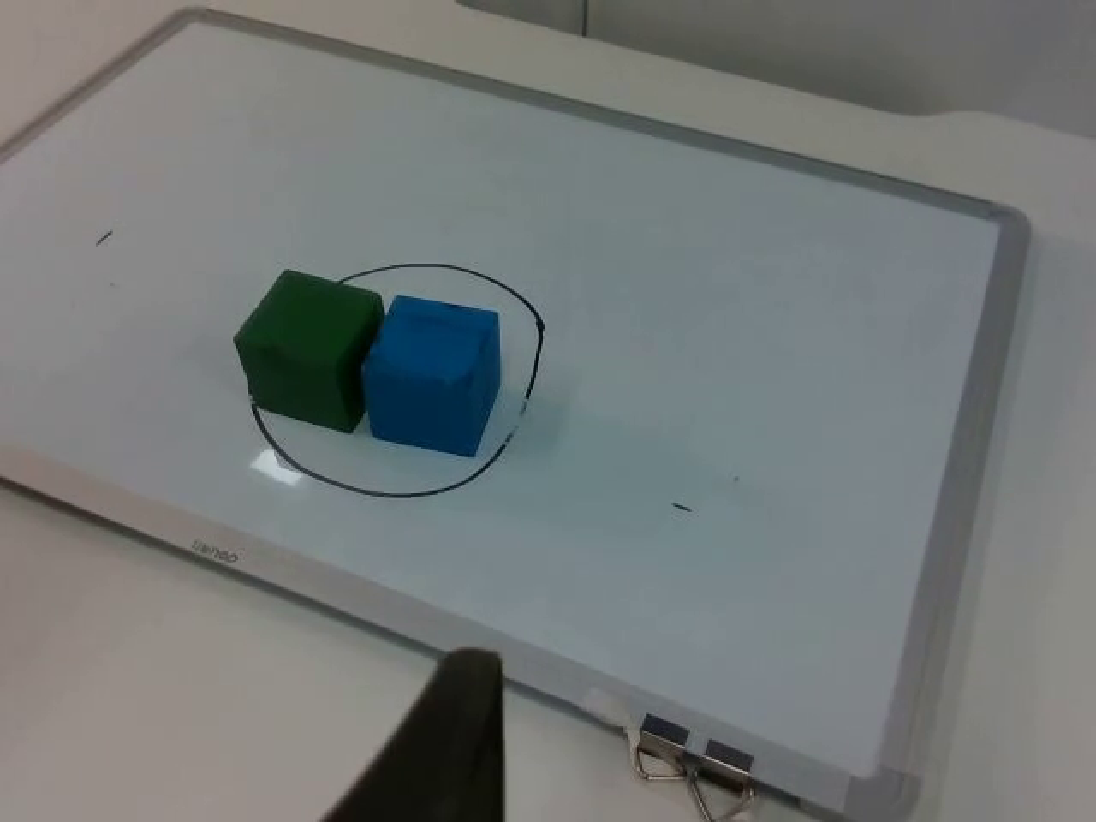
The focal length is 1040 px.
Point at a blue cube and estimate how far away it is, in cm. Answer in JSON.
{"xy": [432, 372], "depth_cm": 45.4}
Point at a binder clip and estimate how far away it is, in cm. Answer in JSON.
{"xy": [692, 766], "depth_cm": 39.9}
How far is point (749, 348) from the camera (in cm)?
54.1
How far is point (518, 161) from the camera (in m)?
0.643
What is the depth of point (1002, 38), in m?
0.671
